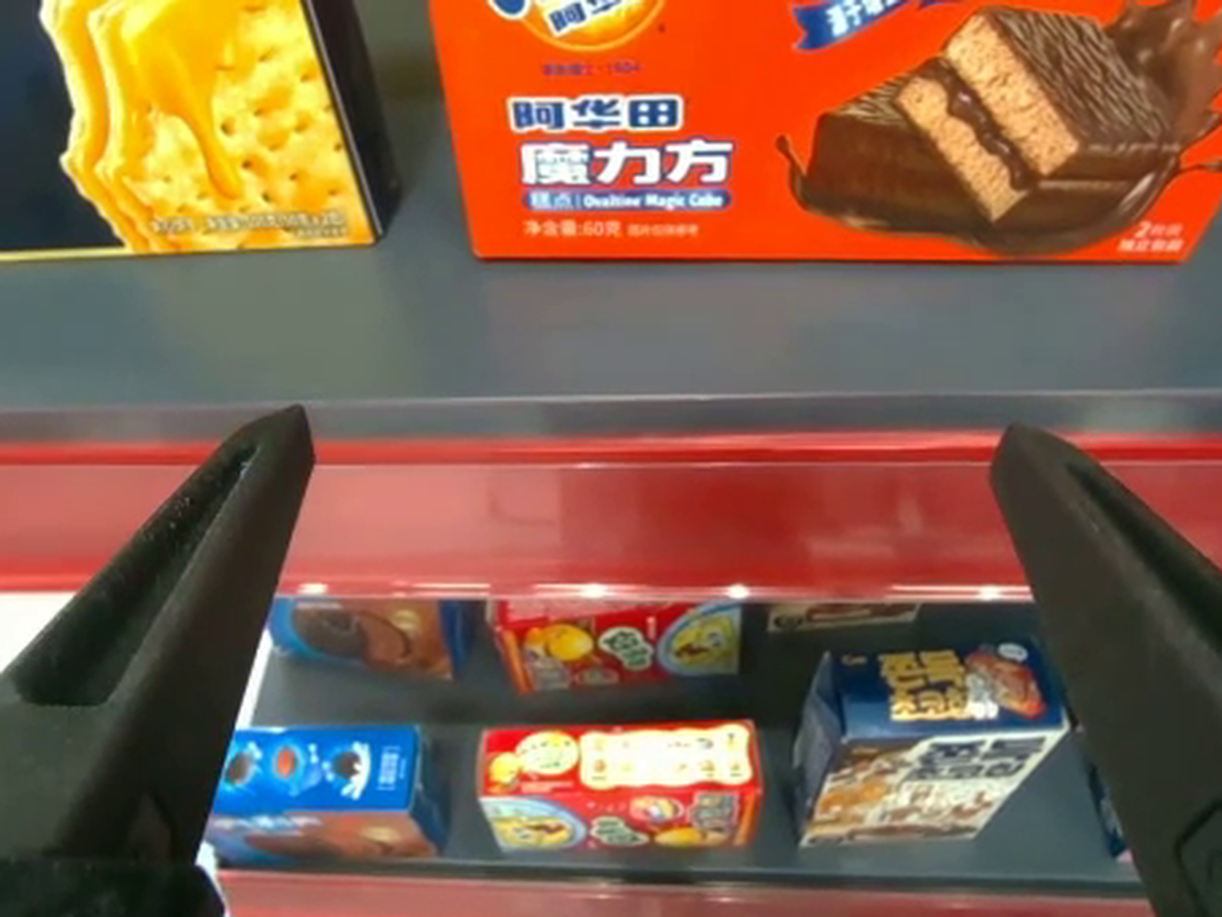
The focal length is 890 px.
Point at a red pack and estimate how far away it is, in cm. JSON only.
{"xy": [631, 785], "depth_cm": 46.7}
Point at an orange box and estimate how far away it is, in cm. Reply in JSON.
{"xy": [825, 131], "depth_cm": 20.6}
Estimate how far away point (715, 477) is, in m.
0.199
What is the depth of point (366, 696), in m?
0.576
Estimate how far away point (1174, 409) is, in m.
0.201
